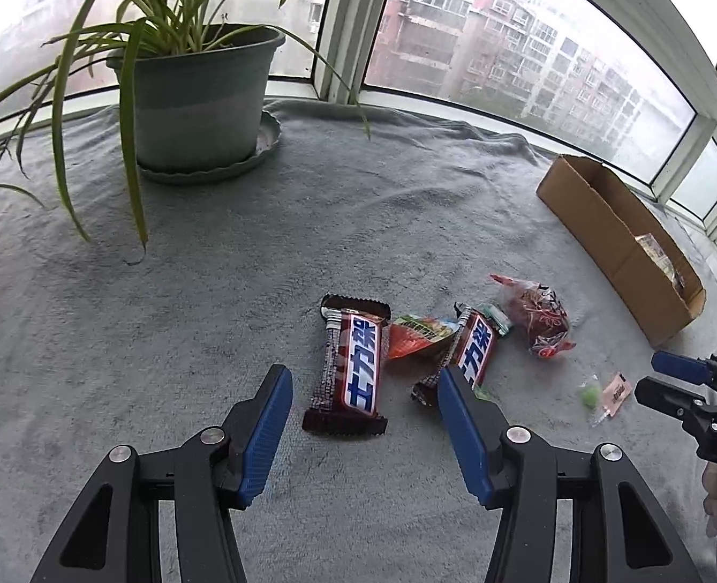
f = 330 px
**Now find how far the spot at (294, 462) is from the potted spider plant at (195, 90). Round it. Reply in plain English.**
Going straight from the potted spider plant at (195, 90) to the spot at (294, 462) covers 24 centimetres.

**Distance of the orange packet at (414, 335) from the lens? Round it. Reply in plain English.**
Seen from the camera, the orange packet at (414, 335) lies at a depth of 18 centimetres.

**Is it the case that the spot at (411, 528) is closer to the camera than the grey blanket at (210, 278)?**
Yes.

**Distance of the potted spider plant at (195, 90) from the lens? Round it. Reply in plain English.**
In this image, the depth of the potted spider plant at (195, 90) is roughly 18 centimetres.

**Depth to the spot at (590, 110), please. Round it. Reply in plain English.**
From the lens, the spot at (590, 110) is about 45 centimetres away.

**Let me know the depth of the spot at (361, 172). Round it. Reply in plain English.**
The distance from the camera to the spot at (361, 172) is 30 centimetres.

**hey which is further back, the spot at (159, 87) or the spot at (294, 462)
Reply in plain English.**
Depth comparison of the spot at (159, 87) and the spot at (294, 462): the farther is the spot at (159, 87).

